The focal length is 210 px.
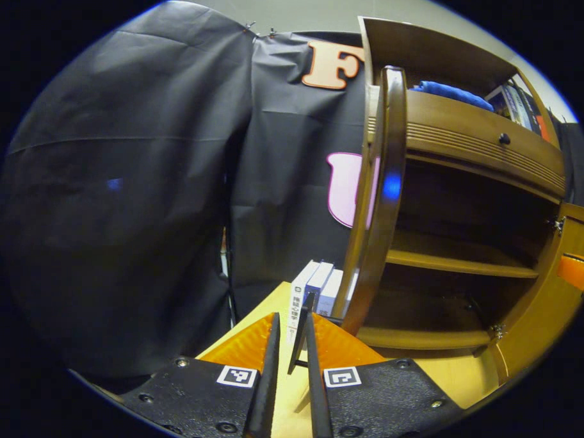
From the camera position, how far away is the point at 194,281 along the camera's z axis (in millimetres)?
584

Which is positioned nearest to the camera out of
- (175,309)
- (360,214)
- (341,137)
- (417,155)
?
(417,155)

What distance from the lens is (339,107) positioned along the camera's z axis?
2.058 ft

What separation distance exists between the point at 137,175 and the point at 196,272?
15.29 inches

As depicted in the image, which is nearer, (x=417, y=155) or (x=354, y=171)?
(x=417, y=155)

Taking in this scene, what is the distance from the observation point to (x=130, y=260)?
1.162 ft

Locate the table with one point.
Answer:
(451, 380)

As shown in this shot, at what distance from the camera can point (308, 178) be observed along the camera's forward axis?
0.696 metres

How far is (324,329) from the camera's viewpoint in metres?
0.112

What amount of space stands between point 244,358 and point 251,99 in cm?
70.7

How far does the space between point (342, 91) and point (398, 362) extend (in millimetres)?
847

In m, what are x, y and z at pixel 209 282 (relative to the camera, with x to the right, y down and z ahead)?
(-0.291, 0.251, 0.650)

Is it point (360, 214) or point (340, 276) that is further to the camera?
point (340, 276)

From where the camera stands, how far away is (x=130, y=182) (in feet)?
1.021

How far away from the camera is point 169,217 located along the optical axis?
0.411 metres

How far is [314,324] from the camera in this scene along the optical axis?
119mm

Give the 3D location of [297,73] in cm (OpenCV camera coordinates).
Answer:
(1.7, -65.0, 61.7)

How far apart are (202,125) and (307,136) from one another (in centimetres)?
35.2
